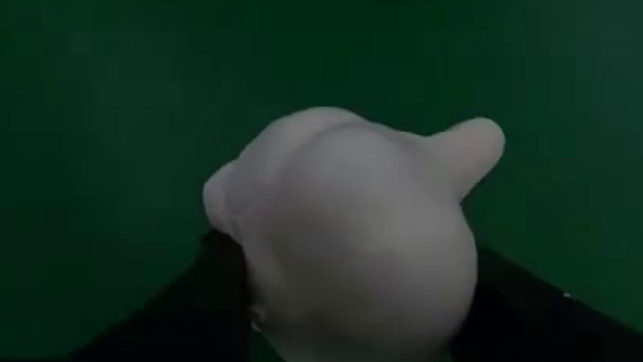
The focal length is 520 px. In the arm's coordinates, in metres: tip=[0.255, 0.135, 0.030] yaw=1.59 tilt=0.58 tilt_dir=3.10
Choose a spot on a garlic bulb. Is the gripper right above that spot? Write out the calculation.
Garlic bulb: at (343, 251)
Going straight down, the gripper lands at: (351, 254)
Offset right in the picture ≈ -0.004 m
Offset up in the picture ≈ -0.001 m
Picture right, in the arm's axes = (cos(yaw), sin(yaw)) = (cos(1.59), sin(1.59)) = (-0.019, 1.000)
Picture up, in the arm's axes = (-sin(yaw), cos(yaw)) = (-1.000, -0.019)
Move = offset right · picture right + offset up · picture up = -0.004 · (-0.019, 1.000) + (-0.001) · (-1.000, -0.019) = (0.001, -0.004) m
Goal = tip + move = (0.255, 0.135) + (0.001, -0.004) = (0.256, 0.131) m
Length of the move = √(0.001² + (-0.004)²) = 0.004 m
Lined up (within 0.02 m)? 0.004 < 0.02, so yes
